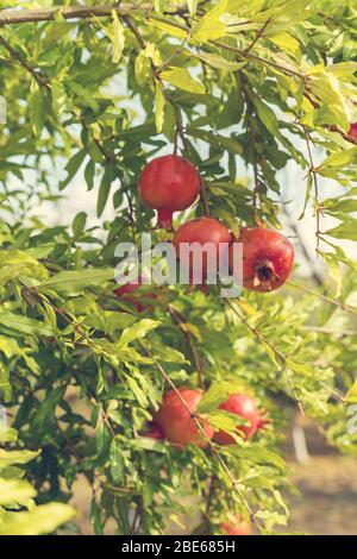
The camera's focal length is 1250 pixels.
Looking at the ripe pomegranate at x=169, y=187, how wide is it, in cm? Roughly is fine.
The physical width of the ripe pomegranate at x=169, y=187 comes out to 8 cm.
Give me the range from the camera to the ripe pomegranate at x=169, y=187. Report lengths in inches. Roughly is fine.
Measured from the camera, the ripe pomegranate at x=169, y=187 is 66 in away.
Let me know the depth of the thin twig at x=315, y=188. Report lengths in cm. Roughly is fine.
From the viewpoint of this photo, the thin twig at x=315, y=188 is 152 cm away.
